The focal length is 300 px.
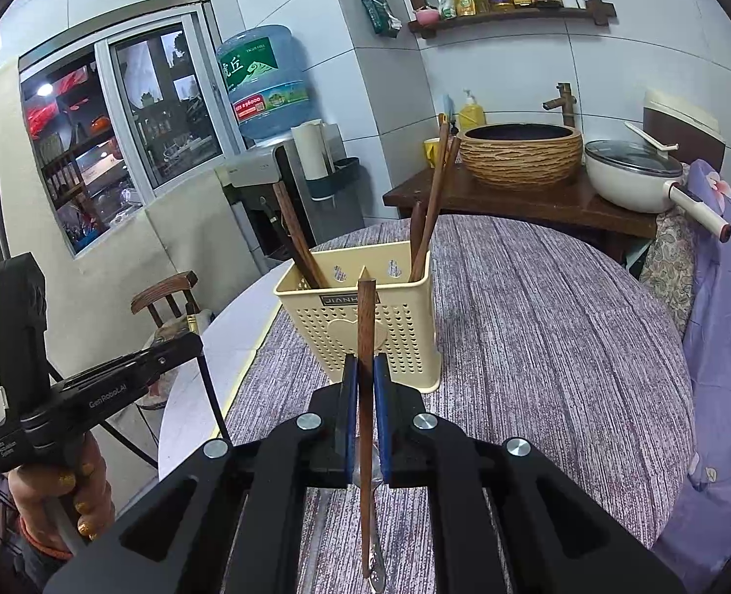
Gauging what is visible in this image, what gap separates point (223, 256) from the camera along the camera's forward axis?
3.394 feet

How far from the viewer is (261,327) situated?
19.49 inches

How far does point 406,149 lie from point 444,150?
32.45 inches

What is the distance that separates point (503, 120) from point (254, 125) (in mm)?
870

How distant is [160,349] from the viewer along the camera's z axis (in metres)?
0.16

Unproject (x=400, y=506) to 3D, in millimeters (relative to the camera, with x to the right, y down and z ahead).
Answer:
(32, 190, 226)

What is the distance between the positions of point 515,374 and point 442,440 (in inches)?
11.22

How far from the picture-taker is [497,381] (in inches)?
11.99

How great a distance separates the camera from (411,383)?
320 millimetres

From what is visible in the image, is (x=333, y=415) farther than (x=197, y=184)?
No

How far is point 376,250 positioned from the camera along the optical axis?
11.67 inches

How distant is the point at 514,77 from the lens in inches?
29.58

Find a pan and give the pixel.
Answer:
[634,175]

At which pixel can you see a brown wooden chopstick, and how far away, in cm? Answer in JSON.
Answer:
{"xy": [364, 323], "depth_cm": 13.3}

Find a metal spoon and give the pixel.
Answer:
[376, 549]

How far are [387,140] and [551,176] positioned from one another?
516mm

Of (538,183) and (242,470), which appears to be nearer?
(242,470)

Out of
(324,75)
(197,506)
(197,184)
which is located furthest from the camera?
(197,184)

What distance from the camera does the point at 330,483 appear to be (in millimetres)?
65

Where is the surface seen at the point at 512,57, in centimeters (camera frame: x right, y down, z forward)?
(51.1, -81.9, 70.0)
